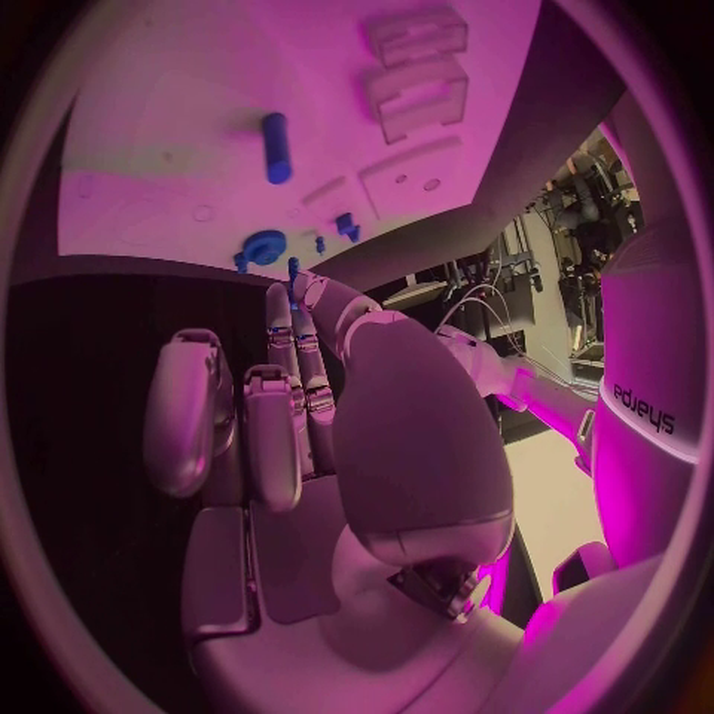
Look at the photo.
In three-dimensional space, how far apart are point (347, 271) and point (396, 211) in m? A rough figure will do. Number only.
0.24
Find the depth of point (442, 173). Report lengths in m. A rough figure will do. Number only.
0.19
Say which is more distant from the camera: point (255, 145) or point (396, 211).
point (396, 211)
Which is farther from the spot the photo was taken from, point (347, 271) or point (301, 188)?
point (347, 271)
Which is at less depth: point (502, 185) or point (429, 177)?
point (429, 177)
